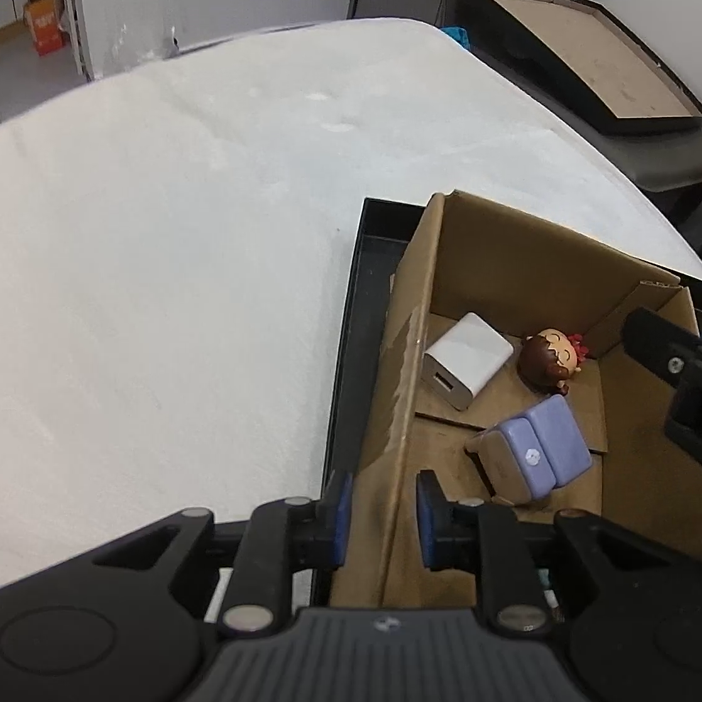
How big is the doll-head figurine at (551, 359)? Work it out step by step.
True span ≈ 3.7 cm
Edge pixels: (542, 391), (560, 331)
Apparent span = √((560 - 542)² + (391 - 331)²) = 63 px
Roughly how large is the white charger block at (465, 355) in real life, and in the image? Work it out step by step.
True span ≈ 4.9 cm
Edge pixels: (436, 391), (490, 326)
Apparent span = √((490 - 436)² + (391 - 326)²) = 85 px
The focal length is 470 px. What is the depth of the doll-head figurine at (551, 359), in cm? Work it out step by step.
Depth = focal length × true span / apparent span = 470 × 3.7 / 63 = 27.6 cm
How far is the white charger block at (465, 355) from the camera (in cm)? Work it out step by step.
Depth = focal length × true span / apparent span = 470 × 4.9 / 85 = 27.1 cm
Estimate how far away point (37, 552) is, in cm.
19.0
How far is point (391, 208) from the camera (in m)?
0.298
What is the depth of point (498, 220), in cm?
21.8
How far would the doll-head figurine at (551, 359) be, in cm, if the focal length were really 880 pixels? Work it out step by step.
Depth = focal length × true span / apparent span = 880 × 3.7 / 63 = 51.7 cm
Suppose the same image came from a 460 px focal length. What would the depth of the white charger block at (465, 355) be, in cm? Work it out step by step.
Depth = focal length × true span / apparent span = 460 × 4.9 / 85 = 26.5 cm
